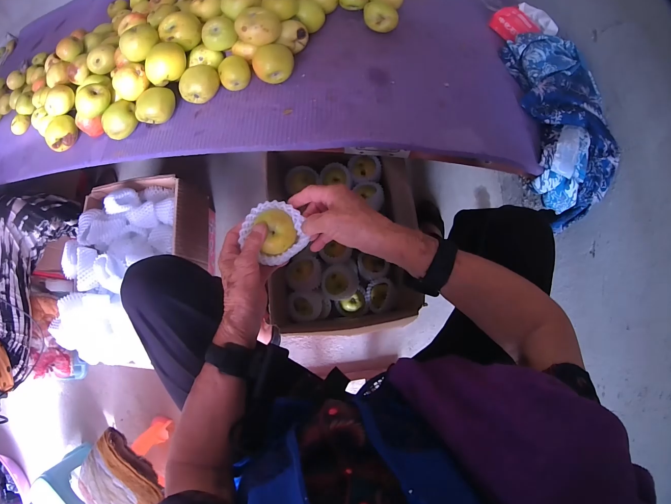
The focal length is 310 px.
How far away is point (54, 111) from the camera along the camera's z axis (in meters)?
0.365

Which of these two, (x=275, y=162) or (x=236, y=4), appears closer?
(x=236, y=4)

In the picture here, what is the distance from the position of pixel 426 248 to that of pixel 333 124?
219 millimetres

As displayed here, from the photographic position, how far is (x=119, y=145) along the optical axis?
0.418 meters

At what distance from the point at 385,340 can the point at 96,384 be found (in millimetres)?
909

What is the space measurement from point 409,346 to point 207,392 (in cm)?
60.0

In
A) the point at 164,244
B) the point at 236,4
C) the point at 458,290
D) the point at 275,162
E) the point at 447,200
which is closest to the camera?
the point at 458,290

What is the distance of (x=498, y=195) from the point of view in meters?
0.878

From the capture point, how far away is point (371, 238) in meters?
0.332

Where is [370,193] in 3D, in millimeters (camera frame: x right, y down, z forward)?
(86, -138, 736)

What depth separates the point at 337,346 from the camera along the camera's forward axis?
0.781 m

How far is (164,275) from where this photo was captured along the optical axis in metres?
0.382

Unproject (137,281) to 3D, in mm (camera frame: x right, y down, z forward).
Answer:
(-259, 39, 352)

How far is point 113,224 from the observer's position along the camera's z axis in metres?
0.569

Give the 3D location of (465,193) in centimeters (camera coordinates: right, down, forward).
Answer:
(39.7, -17.2, 87.5)

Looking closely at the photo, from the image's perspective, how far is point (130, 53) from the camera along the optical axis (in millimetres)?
337

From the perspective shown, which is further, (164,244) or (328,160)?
(328,160)

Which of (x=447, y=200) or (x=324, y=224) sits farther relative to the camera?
(x=447, y=200)

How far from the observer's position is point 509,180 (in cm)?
81.5

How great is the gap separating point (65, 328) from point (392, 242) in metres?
0.653

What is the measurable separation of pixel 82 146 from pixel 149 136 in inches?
6.53

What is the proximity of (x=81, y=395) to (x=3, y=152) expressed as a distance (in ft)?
2.738

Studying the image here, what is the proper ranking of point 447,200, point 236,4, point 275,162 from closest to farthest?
point 236,4 < point 275,162 < point 447,200
